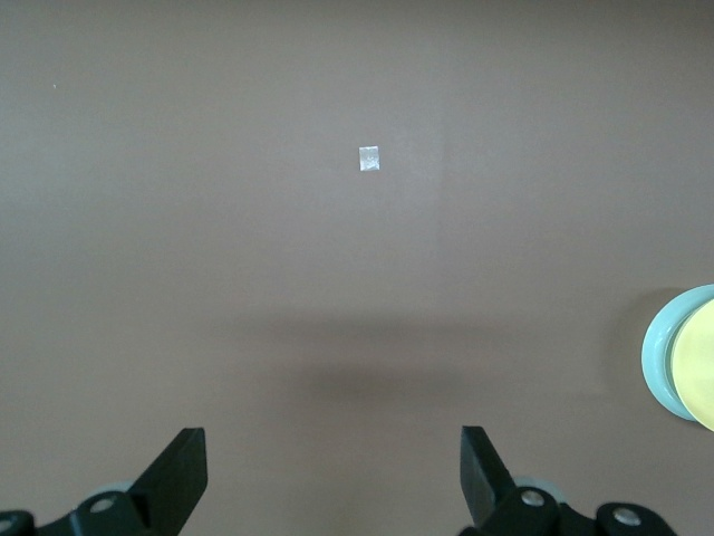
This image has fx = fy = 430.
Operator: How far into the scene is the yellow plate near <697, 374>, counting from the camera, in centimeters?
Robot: Estimated at 51.4 centimeters.
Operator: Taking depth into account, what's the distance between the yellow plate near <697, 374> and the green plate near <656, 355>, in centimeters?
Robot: Best guess: 4.5 centimeters.
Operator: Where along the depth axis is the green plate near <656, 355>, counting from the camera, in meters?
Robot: Roughly 0.536 meters from the viewpoint.
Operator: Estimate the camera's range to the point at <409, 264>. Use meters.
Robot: The camera is 0.558 meters from the point at <409, 264>.
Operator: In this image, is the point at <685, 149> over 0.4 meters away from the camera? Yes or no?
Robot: Yes
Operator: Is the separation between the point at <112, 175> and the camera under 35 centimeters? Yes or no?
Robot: No
